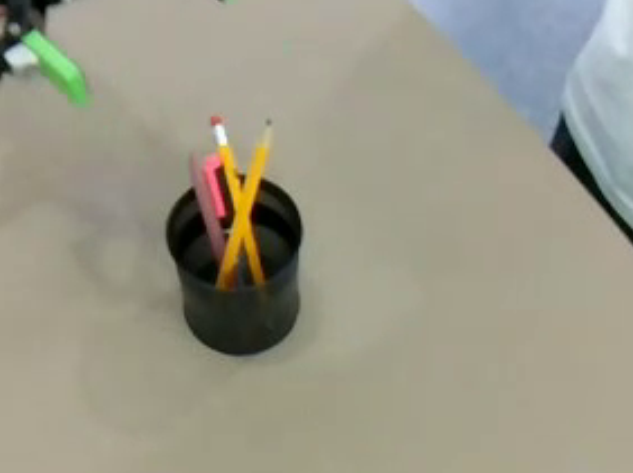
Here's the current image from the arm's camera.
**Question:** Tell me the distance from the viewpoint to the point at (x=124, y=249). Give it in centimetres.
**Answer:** Around 59.1 cm.

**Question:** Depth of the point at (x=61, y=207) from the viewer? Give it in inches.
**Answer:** Around 24.0 in.

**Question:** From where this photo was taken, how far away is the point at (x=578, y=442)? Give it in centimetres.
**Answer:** Around 52.5 cm.

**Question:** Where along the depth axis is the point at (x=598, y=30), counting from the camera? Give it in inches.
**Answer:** Around 29.0 in.

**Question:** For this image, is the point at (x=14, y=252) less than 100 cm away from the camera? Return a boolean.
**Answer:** True

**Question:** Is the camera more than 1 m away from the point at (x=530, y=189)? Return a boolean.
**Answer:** False

